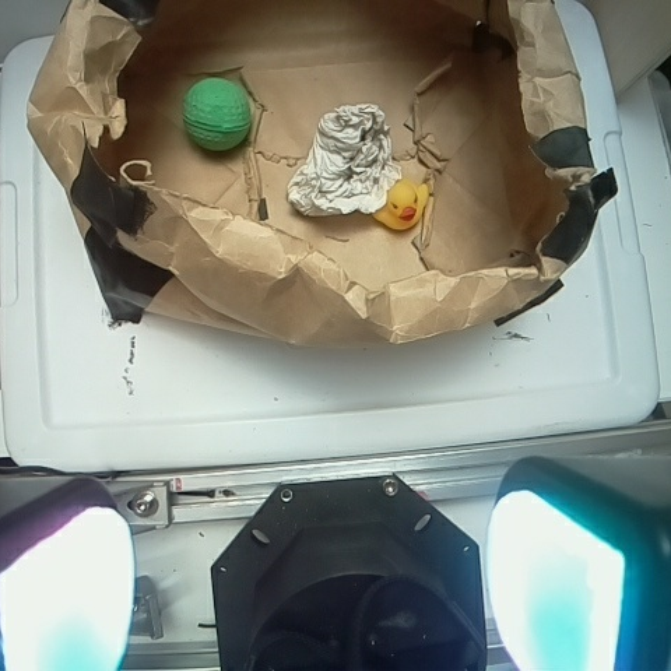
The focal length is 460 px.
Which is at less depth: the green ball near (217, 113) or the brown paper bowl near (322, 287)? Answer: The brown paper bowl.
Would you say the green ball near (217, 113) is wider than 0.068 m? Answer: No.
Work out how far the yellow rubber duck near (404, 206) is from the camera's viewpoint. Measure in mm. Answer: Approx. 269 mm.
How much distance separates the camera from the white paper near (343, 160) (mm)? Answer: Approx. 270 mm.
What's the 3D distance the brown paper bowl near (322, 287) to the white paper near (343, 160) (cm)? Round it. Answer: Approx. 14 cm.
